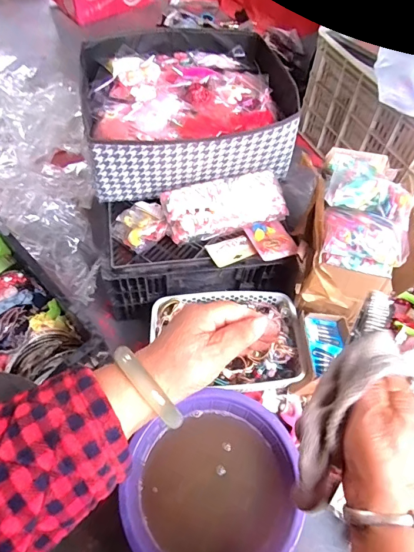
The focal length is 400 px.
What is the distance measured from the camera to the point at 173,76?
32.19 inches

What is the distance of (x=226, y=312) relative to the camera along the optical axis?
32.8 centimetres

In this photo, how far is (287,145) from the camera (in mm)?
777

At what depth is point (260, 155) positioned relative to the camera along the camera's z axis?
0.775m

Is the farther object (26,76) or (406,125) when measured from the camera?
(26,76)

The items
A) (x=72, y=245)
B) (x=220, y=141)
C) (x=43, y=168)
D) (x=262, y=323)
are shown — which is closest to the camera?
(x=262, y=323)

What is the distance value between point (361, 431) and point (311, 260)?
47.6cm

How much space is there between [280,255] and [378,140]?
0.492 m

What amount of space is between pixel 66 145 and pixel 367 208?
0.805 m

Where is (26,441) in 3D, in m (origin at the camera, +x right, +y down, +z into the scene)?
(-0.117, 0.107, 0.256)

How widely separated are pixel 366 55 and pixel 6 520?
1117 mm

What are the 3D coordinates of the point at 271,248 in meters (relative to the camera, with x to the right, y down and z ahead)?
(0.124, -0.053, 0.762)

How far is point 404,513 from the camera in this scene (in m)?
0.248

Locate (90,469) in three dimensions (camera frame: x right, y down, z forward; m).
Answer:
(-0.078, 0.129, 0.263)

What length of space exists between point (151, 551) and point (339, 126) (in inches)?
43.30

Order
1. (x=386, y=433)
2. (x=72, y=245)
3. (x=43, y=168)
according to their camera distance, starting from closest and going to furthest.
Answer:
1. (x=386, y=433)
2. (x=72, y=245)
3. (x=43, y=168)

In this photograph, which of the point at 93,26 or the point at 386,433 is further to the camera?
the point at 93,26

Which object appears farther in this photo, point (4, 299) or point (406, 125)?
point (406, 125)

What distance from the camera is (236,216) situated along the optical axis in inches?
29.68

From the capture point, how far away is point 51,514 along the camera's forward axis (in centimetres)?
25.6

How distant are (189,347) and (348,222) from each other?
50.6cm

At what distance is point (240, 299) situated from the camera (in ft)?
2.794

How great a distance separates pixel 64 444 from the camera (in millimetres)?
257
